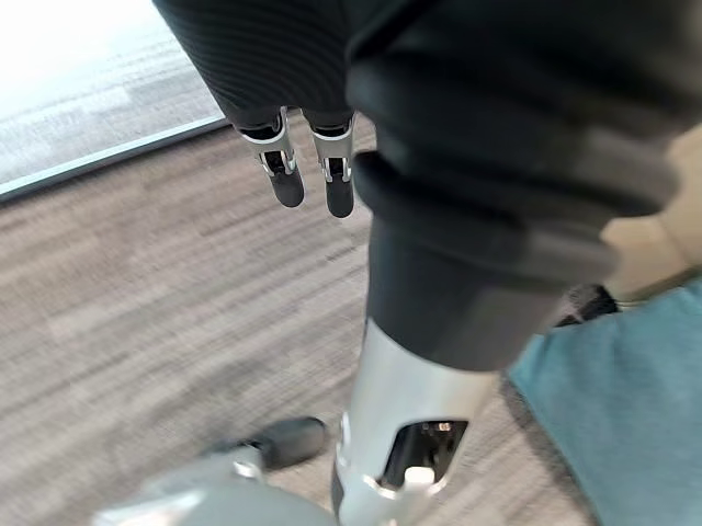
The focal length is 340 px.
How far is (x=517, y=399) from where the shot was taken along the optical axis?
0.611m

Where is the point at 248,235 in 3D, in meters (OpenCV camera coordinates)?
(-0.198, -0.086, 0.617)

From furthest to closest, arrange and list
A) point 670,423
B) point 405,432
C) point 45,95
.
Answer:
point 45,95 → point 670,423 → point 405,432

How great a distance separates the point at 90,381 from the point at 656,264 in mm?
857

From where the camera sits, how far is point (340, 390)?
0.577m

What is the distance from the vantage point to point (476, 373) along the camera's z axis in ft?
0.215

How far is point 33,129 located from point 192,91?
0.270 m

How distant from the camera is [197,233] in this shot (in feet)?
1.971

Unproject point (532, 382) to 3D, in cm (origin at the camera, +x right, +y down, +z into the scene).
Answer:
(27.0, 15.6, 53.6)

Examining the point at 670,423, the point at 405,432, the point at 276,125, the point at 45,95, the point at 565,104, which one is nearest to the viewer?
the point at 565,104

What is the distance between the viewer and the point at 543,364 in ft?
1.727

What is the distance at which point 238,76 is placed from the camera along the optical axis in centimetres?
8.5

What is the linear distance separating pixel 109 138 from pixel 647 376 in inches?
34.64

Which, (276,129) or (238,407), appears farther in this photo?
(238,407)

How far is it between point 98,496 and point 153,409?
131 millimetres

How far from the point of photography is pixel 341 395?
1.893ft

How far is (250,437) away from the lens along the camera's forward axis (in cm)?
53.4

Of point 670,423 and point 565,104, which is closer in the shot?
point 565,104

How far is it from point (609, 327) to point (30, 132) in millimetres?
945

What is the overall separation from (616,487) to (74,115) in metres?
1.010

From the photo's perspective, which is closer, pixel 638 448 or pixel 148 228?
pixel 638 448

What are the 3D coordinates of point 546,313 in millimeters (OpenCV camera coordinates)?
(33, 6, 61)

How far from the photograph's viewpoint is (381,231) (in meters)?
0.063
